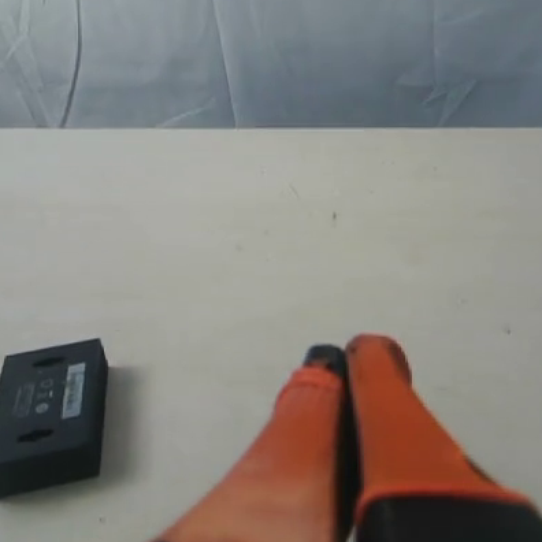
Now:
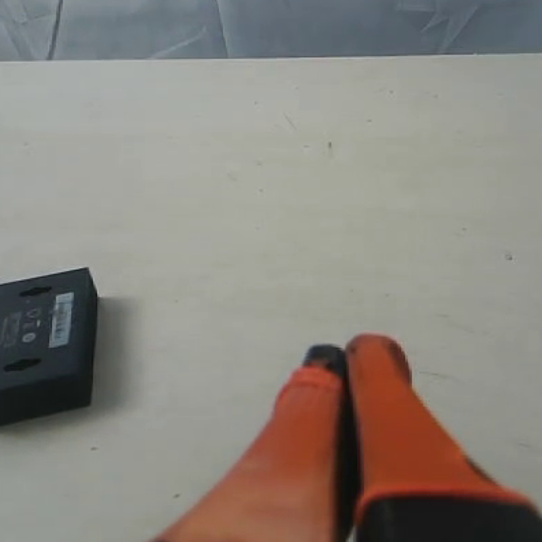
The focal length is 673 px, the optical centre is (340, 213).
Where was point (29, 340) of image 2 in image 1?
[42, 410]
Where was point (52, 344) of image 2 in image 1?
[64, 415]
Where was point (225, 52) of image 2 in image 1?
[233, 122]
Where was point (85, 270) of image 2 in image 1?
[97, 341]
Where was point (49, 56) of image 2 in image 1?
[63, 123]
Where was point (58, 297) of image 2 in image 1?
[70, 368]
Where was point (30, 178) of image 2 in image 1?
[44, 246]
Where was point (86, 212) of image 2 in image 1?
[98, 281]
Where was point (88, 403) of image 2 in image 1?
[97, 473]
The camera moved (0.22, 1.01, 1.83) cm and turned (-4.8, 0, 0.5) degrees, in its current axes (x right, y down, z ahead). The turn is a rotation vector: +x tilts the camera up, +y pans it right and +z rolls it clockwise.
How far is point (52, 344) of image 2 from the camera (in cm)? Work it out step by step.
Match in image 1: (64, 415)
Lens distortion: small
Without the rotation = (64, 415) rotated by (4.8, 0, -0.5) degrees = (71, 357)
Parallax in x = 71 - 52 = 19 px
Pixels from centre = 71 - 340 = -269 px
Depth = (focal length * move right - pixels from centre * move ahead) / parallax = (673 * 0.22 - (-269) * 1.83) / 19 = (148.06 - (-492.27)) / 19 = 640.33 / 19 = 33.7 cm
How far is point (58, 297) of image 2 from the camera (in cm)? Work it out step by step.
Match in image 1: (70, 368)
Lens distortion: small
Without the rotation = (70, 368) rotated by (4.8, 0, -0.5) degrees = (75, 312)
Parallax in x = 75 - 58 = 17 px
Pixels from centre = 75 - 340 = -265 px
Depth = (focal length * move right - pixels from centre * move ahead) / parallax = (673 * 0.22 - (-265) * 1.83) / 17 = (148.06 - (-484.95)) / 17 = 633.01 / 17 = 37.2 cm
